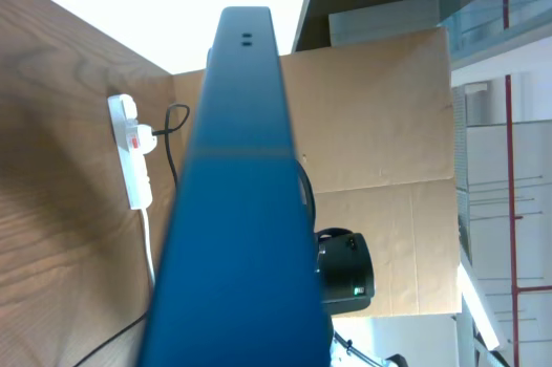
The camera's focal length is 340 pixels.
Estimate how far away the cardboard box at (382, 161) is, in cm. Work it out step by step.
Physical span ~ 78.9 cm
Edge pixels: (362, 44), (409, 314)
Span in pixels = sqrt((409 - 362)**2 + (314 - 44)**2) = 274 px
Distance from the camera = focal length * physical span / span in pixels = 340 * 78.9 / 274 = 97.9 cm
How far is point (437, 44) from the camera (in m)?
0.878
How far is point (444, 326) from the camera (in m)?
3.401
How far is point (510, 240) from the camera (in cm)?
291.7
